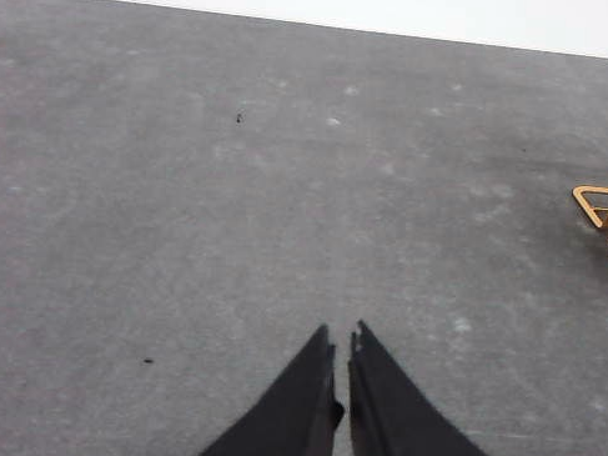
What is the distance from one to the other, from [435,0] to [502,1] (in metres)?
0.081

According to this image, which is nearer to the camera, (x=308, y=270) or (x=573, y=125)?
(x=308, y=270)

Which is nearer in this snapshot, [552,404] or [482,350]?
[552,404]

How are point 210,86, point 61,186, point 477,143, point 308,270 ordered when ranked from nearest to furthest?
1. point 308,270
2. point 61,186
3. point 477,143
4. point 210,86

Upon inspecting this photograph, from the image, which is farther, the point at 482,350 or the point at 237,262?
the point at 237,262

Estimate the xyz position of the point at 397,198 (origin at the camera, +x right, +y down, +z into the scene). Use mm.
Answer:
(64, -20, 382)

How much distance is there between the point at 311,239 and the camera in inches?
13.24

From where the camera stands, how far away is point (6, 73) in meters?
0.488

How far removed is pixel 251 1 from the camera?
68.1 cm

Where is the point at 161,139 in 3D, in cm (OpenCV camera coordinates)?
(-10.3, -6.5, 42.0)

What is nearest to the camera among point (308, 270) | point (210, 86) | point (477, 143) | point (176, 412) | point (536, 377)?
point (176, 412)

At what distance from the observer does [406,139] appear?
1.496 feet

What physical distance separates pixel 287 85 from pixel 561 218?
0.271m

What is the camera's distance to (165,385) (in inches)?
9.71

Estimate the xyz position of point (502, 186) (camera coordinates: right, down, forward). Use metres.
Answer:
(0.145, -0.030, 0.407)

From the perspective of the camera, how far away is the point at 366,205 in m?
0.371

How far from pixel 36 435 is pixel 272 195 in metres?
0.195

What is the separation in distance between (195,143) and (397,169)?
0.492 ft

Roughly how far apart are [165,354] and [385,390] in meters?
0.183

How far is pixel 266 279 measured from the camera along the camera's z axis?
1.000ft

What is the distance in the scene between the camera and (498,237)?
0.353m

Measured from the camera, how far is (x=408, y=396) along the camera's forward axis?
3.67 inches

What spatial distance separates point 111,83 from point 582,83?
1.598 ft
